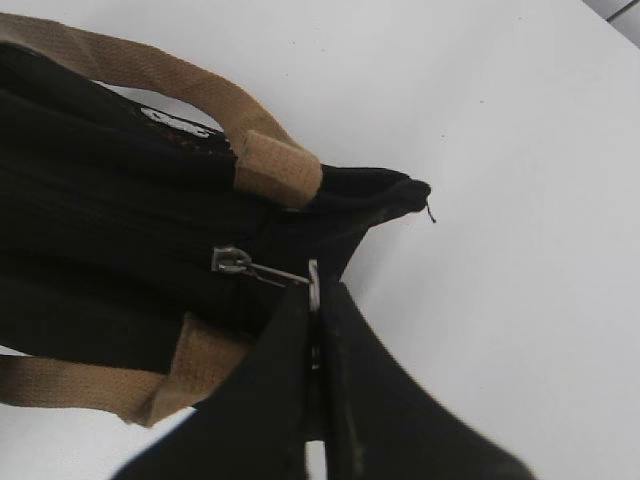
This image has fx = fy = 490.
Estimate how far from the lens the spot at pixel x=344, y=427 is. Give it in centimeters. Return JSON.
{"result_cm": 6.6}
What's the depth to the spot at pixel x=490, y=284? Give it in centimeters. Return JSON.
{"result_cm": 35.7}
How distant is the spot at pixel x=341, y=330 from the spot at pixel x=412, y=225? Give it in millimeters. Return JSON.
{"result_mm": 270}
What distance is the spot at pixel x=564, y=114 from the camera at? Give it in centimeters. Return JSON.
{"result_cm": 38.0}
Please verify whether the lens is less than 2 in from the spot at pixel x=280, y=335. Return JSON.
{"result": false}
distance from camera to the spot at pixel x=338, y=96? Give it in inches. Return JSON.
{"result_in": 14.3}
